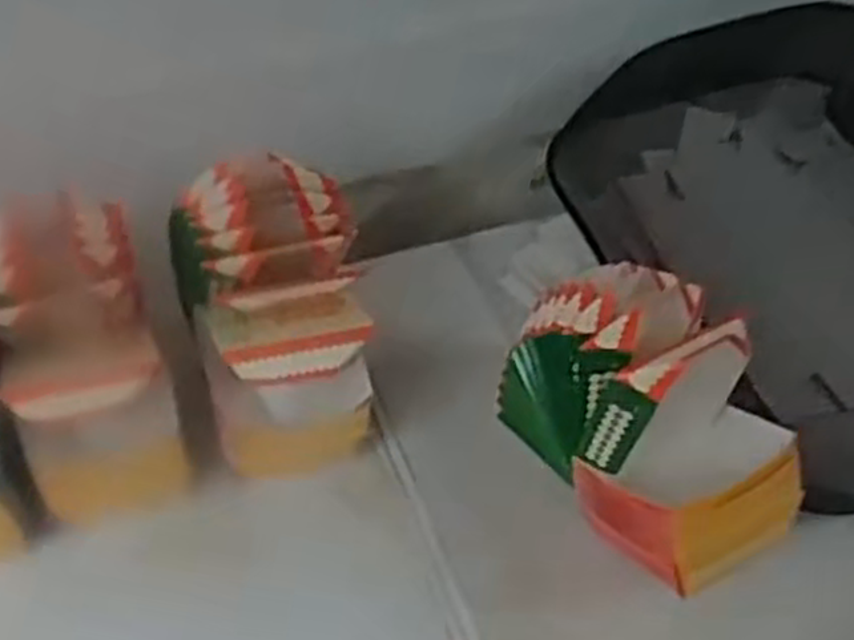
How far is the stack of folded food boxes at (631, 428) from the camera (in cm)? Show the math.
Edges: (549, 287), (770, 544)
Real size ≈ 23.9 cm
Size in the image = sqrt((770 - 549)^2 + (544 - 287)^2) = 339 px
Focal length ≈ 1000 px
Depth = focal length * real size / size in the image = 1000 * 23.9 / 339 = 70.5 cm
